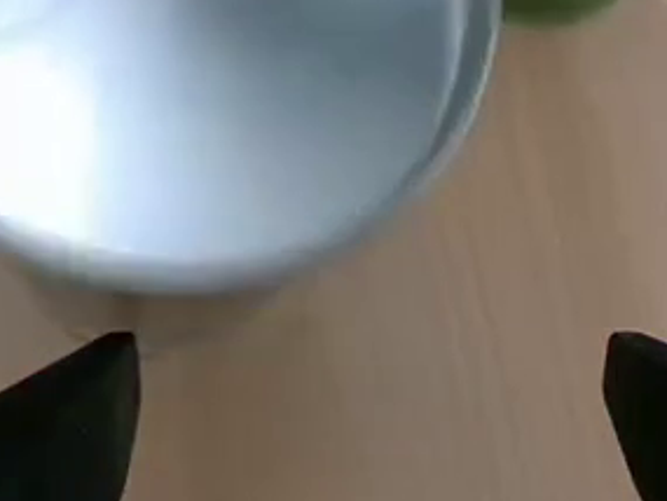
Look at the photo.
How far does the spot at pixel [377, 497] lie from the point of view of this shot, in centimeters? 16.5
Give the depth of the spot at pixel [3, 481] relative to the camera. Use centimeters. 6.8
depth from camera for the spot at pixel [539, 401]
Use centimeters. 17.8
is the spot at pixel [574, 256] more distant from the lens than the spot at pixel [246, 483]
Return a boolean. True
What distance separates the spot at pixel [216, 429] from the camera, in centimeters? 16.0
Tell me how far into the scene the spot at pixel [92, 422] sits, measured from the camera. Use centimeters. 8.7
